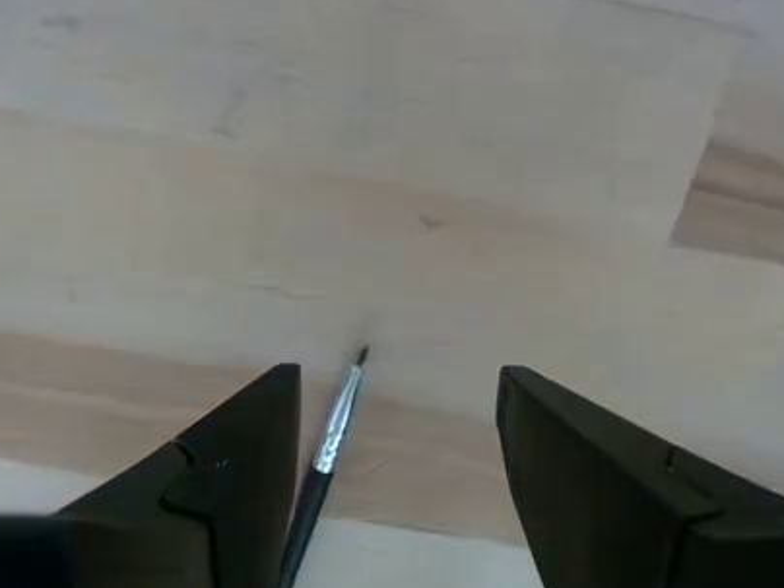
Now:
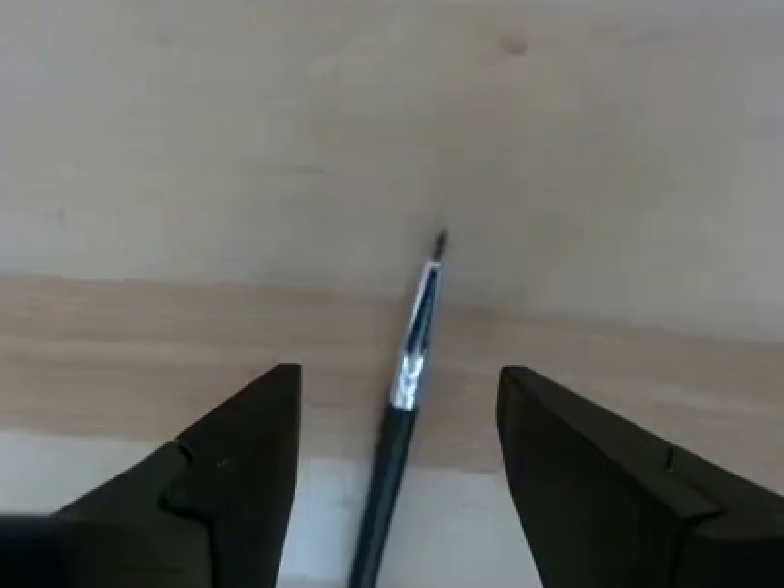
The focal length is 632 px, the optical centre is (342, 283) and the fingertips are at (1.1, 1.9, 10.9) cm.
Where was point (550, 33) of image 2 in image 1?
[458, 219]
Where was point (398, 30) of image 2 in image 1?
[348, 200]
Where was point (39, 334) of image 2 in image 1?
[35, 383]
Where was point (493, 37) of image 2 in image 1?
[417, 215]
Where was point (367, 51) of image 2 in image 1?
[323, 211]
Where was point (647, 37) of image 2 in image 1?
[526, 231]
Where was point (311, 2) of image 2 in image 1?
[285, 172]
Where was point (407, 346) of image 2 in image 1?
[330, 424]
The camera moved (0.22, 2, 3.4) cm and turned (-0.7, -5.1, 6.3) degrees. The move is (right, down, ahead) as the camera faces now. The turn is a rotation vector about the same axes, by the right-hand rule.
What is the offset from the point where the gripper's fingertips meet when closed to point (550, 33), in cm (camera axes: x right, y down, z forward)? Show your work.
Same point in image 1: (458, 219)
Lens distortion: small
With the camera's turn undone = (458, 219) rotated by (0.7, 5.1, -6.3) degrees = (509, 194)
Parallax in y = 194 − 33 = 161 px
Pixels from centre = 194 − 283 = -89 px
Depth = (focal length × move down − pixels from centre × move ahead) / parallax = (632 × 2 − (-89) × 3.4) / 161 = (1264 − (-302.6)) / 161 = 1566.6 / 161 = 9.7 cm
Right of the camera = (x − centre x) × depth / focal length = (550 − 342) × 9.7 / 632 = 3.2 cm
Down from the camera = (y − centre y) × depth / focal length = (33 − 283) × 9.7 / 632 = -3.8 cm
From the fingertips = (right, down, depth) − fingertips = (3.2, -3.8, 9.7) − (1.1, 1.9, 10.9) = (2.1, -5.7, -1.2) cm
Would the fingertips close on that exact spot? no
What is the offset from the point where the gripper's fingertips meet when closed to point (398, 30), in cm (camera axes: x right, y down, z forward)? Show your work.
Same point in image 1: (348, 200)
Lens distortion: small
With the camera's turn undone = (348, 200) rotated by (0.7, 5.1, -6.3) degrees = (395, 189)
Parallax in y = 189 − 30 = 159 px
Pixels from centre = 189 − 283 = -94 px
Depth = (focal length × move down − pixels from centre × move ahead) / parallax = (632 × 2 − (-94) × 3.4) / 159 = (1264 − (-319.6)) / 159 = 1583.6 / 159 = 10.0 cm
Right of the camera = (x − centre x) × depth / focal length = (398 − 342) × 10.0 / 632 = 0.9 cm
Down from the camera = (y − centre y) × depth / focal length = (30 − 283) × 10.0 / 632 = -4.0 cm
From the fingertips = (right, down, depth) − fingertips = (0.9, -4.0, 10.0) − (1.1, 1.9, 10.9) = (-0.2, -5.9, -0.9) cm
Would the fingertips close on that exact spot? no
